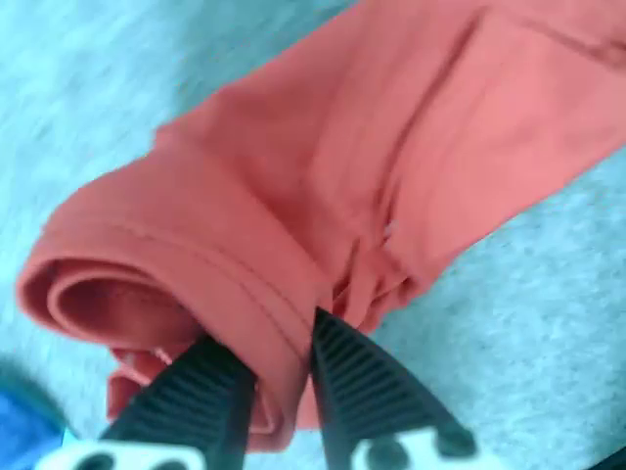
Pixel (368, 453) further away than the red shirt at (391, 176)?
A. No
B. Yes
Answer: A
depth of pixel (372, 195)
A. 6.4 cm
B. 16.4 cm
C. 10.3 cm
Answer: B
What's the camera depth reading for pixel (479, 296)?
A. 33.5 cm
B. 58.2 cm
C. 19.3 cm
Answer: C
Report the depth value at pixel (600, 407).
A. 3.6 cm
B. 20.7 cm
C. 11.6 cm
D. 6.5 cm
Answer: B
